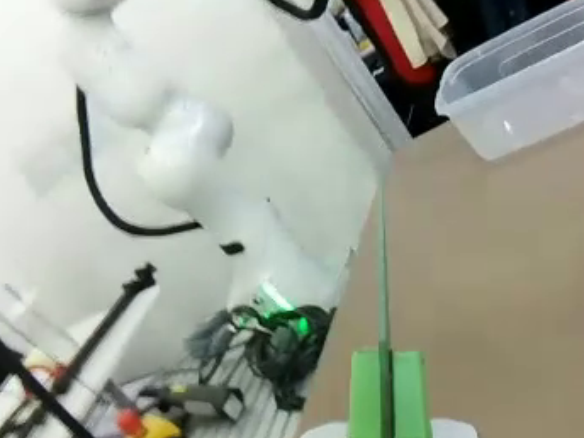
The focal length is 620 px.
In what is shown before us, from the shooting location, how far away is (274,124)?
83.13 inches

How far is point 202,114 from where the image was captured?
3.311 feet

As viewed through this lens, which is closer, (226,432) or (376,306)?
(376,306)

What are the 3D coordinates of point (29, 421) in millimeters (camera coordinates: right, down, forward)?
(-545, 407, 1129)

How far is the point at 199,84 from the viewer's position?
2.100 meters

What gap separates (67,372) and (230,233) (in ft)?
1.699

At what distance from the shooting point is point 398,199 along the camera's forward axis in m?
0.865

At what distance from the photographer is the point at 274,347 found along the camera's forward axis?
0.967 meters

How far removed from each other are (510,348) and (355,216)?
5.777 ft

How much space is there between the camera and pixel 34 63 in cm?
220.7

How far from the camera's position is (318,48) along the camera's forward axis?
6.958 feet

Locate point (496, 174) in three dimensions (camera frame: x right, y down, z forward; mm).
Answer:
(253, -56, 731)

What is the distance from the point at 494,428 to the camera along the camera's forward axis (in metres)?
0.403

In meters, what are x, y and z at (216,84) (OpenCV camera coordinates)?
(-0.269, -0.465, 2.086)

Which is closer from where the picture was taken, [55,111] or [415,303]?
[415,303]

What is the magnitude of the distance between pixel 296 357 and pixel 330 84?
1362 millimetres

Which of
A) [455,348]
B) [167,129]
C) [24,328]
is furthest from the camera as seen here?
[24,328]

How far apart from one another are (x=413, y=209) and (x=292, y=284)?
0.308m

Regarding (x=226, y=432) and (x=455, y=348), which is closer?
(x=455, y=348)

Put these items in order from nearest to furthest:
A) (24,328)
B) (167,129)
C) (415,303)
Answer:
(415,303)
(167,129)
(24,328)

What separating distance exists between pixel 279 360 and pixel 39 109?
71.34 inches

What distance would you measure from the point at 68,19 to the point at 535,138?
71.8 centimetres

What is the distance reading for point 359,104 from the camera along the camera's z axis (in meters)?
2.197
